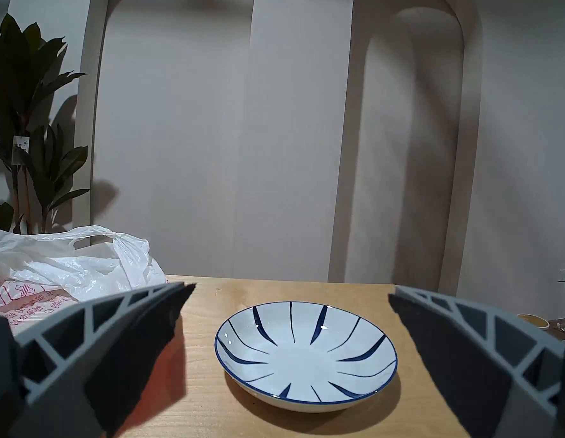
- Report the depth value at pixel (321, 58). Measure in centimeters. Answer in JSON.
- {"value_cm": 149}
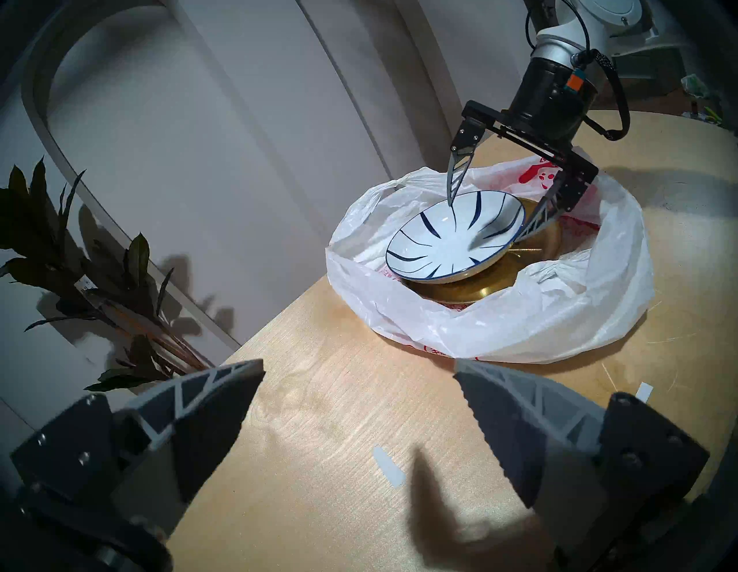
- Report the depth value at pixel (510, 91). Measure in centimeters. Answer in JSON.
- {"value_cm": 207}
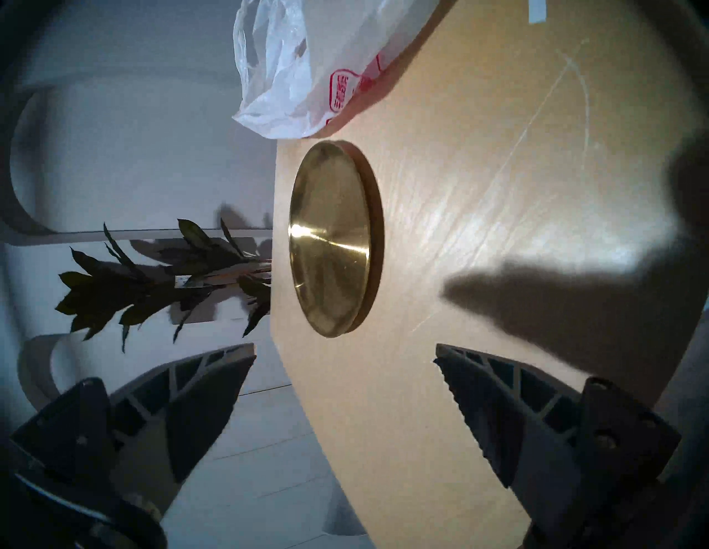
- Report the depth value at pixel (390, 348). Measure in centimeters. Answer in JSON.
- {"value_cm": 24}
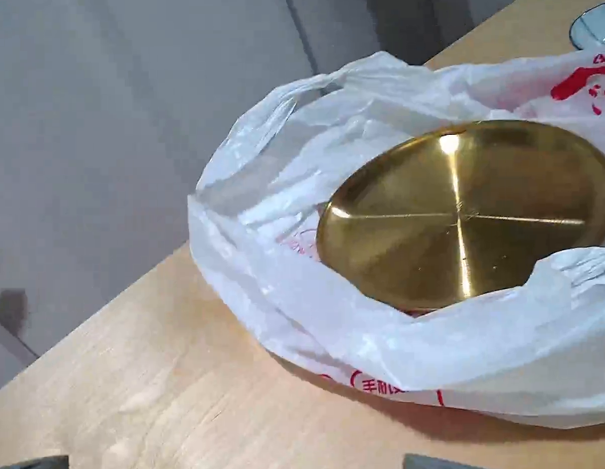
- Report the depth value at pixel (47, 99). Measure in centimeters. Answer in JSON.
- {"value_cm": 139}
